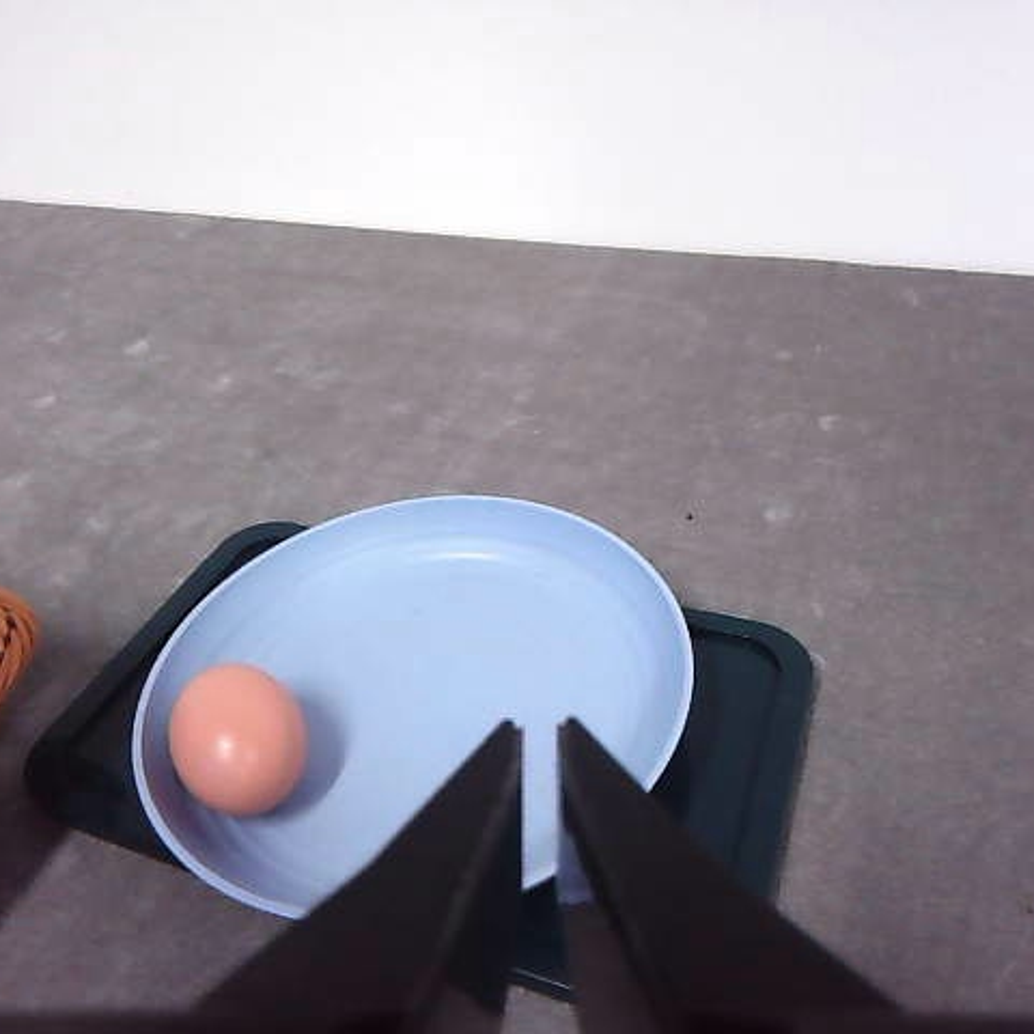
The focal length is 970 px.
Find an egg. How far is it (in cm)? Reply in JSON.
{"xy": [238, 727], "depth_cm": 32.1}
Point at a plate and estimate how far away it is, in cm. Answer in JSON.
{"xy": [418, 623], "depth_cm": 40.1}
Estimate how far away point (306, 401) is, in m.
0.561
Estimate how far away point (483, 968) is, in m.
0.082
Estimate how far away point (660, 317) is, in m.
0.618
